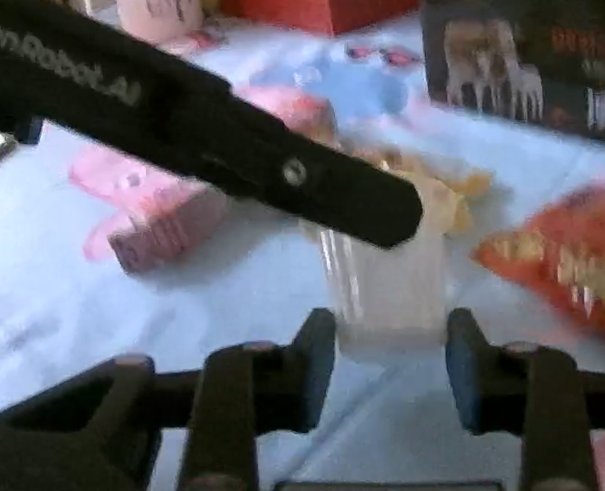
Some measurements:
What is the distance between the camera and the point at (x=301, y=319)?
7.8 inches.
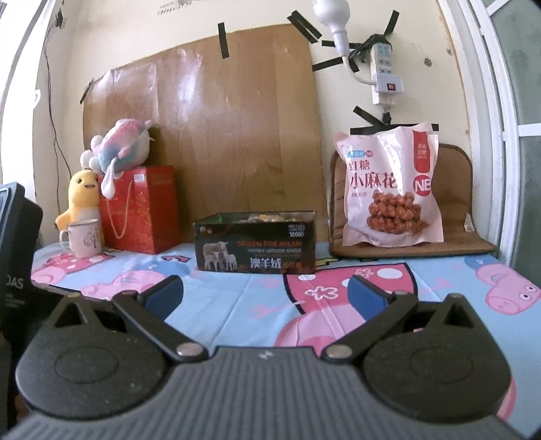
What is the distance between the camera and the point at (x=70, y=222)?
19.8 inches.
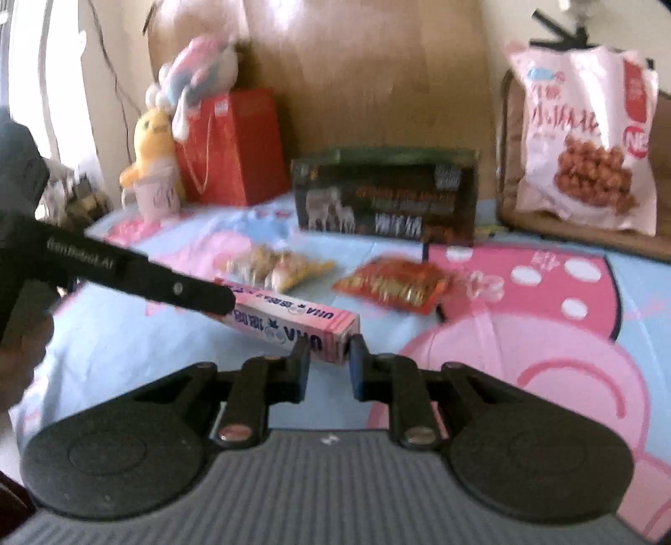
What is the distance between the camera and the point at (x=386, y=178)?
11.3 inches.
